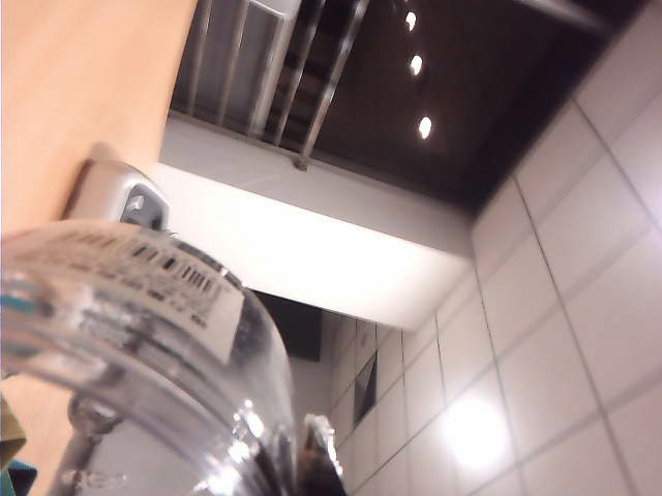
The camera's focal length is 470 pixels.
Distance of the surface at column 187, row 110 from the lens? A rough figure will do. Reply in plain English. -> Close to 3.3 m.
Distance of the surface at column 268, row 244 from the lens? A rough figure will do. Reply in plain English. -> Close to 3.3 m.
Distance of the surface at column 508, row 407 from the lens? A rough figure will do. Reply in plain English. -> Close to 2.5 m.
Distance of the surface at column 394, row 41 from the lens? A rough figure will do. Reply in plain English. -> Close to 2.9 m.
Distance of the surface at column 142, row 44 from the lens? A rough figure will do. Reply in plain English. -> Close to 0.5 m.
